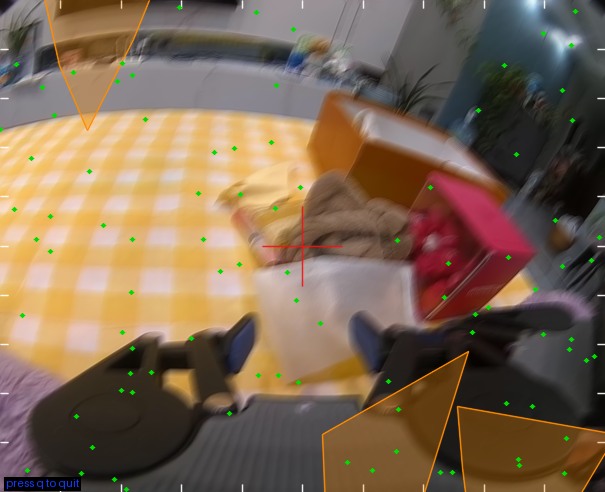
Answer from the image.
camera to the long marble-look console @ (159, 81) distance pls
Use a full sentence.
Relative to the camera, the long marble-look console @ (159, 81) sits at a depth of 1.24 metres.
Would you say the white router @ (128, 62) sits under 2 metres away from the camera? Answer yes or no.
yes
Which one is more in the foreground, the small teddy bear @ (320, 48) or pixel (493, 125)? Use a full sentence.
Of the small teddy bear @ (320, 48) and pixel (493, 125), the shallower in depth is the small teddy bear @ (320, 48).
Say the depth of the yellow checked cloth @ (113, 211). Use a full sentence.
Relative to the camera, the yellow checked cloth @ (113, 211) sits at a depth of 0.26 metres.
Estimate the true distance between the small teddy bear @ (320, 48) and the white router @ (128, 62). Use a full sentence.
A string stretched from the small teddy bear @ (320, 48) to the white router @ (128, 62) would measure 1.23 metres.
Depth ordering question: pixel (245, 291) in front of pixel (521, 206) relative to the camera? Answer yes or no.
yes
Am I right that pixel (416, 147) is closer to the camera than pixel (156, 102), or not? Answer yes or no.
yes
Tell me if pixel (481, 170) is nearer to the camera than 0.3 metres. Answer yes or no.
no
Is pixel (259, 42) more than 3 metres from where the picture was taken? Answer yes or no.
no
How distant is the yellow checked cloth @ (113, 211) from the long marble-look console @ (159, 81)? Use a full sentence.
The 3D distance between the long marble-look console @ (159, 81) and the yellow checked cloth @ (113, 211) comes to 1.50 metres.
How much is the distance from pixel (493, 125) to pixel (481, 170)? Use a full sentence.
Measured point to point, pixel (493, 125) and pixel (481, 170) are 2.47 metres apart.
